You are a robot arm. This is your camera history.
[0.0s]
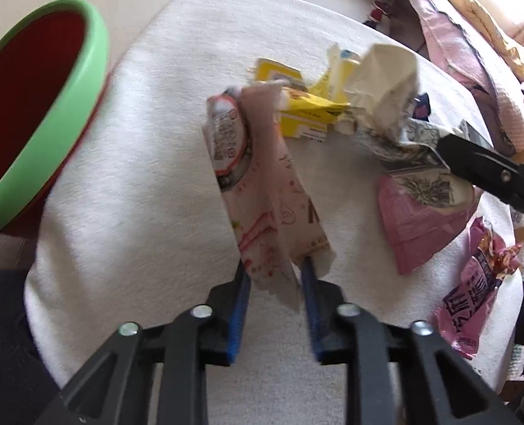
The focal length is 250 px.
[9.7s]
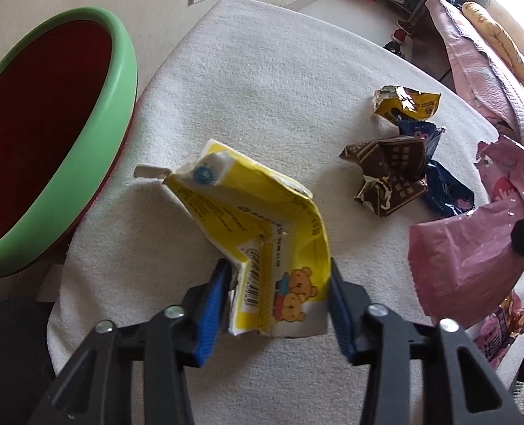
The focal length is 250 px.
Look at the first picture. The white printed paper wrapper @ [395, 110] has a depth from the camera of 8 centimeters.
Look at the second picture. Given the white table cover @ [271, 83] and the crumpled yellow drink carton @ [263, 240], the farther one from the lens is the white table cover.
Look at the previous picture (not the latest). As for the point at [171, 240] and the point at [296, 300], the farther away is the point at [171, 240].
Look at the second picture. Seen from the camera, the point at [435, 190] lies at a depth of 17 centimeters.
